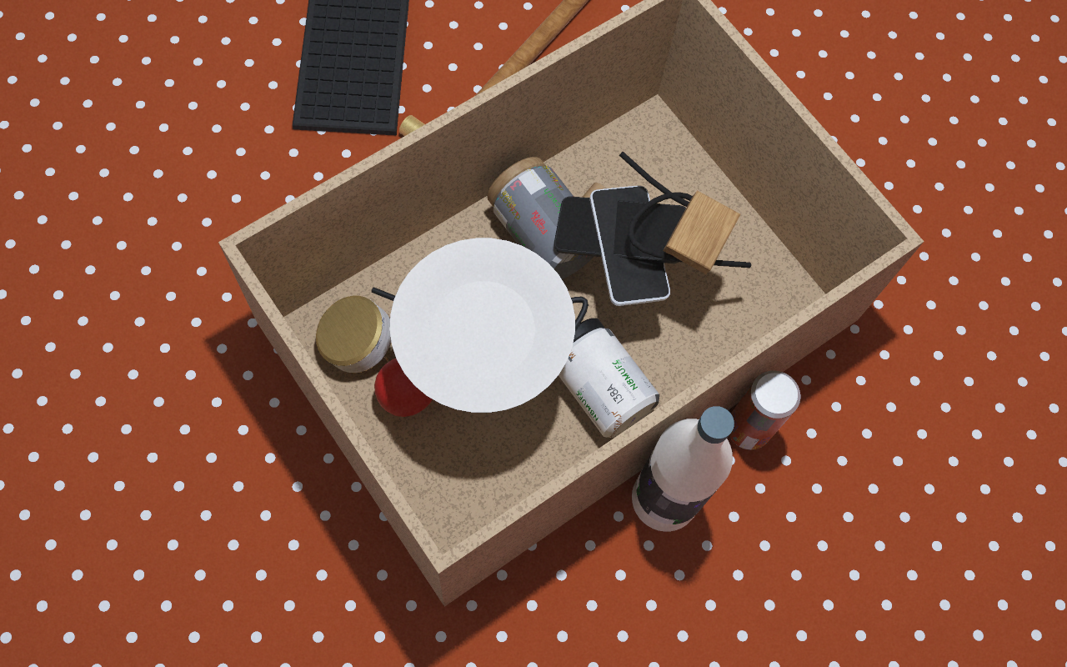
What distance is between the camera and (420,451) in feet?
4.277

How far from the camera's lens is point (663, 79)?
1.455 m

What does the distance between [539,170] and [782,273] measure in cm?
32.6

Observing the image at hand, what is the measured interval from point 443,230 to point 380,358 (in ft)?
0.637

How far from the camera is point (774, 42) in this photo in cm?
153.1

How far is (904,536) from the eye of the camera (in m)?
1.298

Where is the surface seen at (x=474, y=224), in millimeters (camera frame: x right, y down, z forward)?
(-72, -134, 1410)

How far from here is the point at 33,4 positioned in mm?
1497

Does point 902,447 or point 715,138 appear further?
point 715,138

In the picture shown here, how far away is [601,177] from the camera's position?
1.442 meters

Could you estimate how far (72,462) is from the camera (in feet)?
4.210

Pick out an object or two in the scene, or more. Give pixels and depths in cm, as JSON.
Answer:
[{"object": "plate", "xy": [482, 325], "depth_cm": 121.3}, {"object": "phone", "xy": [646, 232], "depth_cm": 129.1}]

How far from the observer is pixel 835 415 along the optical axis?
1.346 metres

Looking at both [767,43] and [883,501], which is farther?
[767,43]

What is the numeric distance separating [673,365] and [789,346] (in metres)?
0.175

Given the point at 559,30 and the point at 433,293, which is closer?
the point at 433,293

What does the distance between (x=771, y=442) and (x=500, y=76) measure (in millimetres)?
570

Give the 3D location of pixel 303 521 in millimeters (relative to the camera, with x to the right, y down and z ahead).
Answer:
(-256, 209, 1272)
